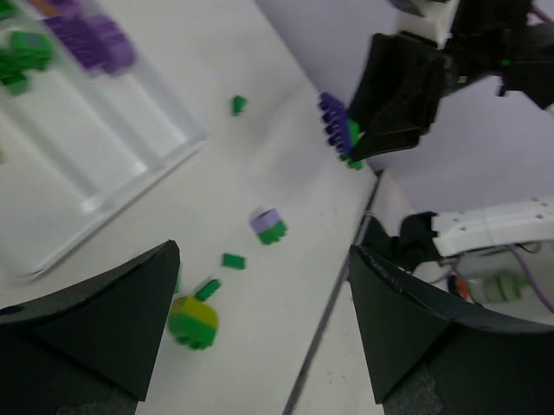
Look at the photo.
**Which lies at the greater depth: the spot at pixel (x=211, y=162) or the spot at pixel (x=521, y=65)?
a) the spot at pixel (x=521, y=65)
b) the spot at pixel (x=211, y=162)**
b) the spot at pixel (x=211, y=162)

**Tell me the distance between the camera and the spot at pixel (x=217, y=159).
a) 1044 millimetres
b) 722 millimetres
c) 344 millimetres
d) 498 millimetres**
d) 498 millimetres

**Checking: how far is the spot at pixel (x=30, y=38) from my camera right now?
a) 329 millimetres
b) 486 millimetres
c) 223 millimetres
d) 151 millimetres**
a) 329 millimetres

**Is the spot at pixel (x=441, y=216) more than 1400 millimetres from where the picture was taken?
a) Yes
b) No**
b) No

